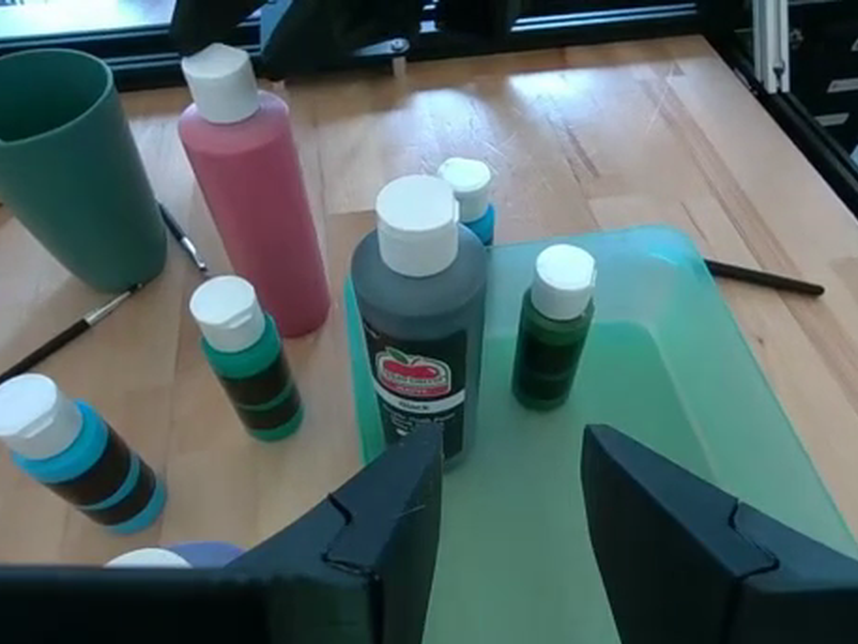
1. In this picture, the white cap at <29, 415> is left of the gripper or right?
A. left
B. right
A.
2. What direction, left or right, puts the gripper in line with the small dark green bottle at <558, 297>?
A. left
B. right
B.
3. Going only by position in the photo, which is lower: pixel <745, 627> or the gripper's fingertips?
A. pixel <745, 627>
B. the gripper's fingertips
A.
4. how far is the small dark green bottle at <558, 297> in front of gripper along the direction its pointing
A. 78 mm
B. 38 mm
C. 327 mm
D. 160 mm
D.
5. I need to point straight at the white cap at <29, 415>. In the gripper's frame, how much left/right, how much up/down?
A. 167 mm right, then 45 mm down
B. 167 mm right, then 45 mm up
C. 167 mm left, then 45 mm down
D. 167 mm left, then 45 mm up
C.
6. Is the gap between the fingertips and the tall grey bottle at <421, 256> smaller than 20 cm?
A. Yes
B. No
A.
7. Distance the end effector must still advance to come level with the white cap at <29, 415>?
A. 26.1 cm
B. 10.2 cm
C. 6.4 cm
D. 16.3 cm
B.
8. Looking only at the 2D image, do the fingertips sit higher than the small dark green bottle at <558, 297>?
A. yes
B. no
B.
